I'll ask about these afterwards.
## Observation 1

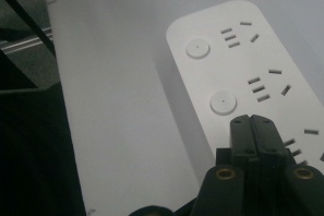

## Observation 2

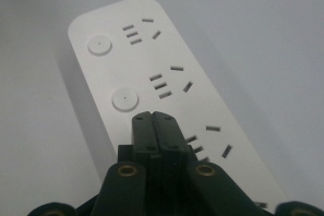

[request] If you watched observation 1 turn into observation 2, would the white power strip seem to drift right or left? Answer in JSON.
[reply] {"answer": "left"}
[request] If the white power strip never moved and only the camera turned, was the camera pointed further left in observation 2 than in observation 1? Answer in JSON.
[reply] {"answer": "no"}
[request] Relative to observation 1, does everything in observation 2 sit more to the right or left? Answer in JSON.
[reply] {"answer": "left"}
